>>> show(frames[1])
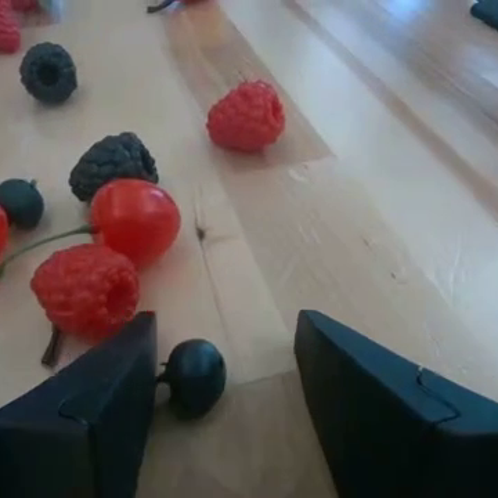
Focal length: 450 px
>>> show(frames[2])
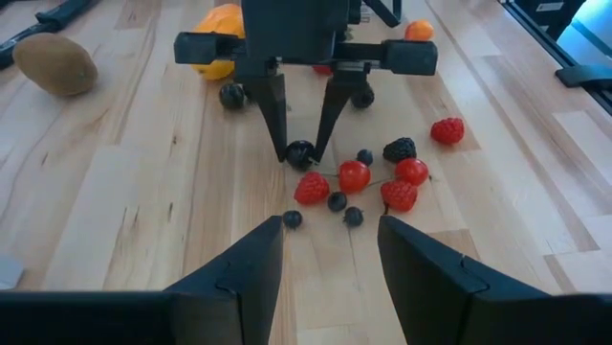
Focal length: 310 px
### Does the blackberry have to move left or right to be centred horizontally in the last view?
Left

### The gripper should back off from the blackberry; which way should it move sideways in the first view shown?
Right

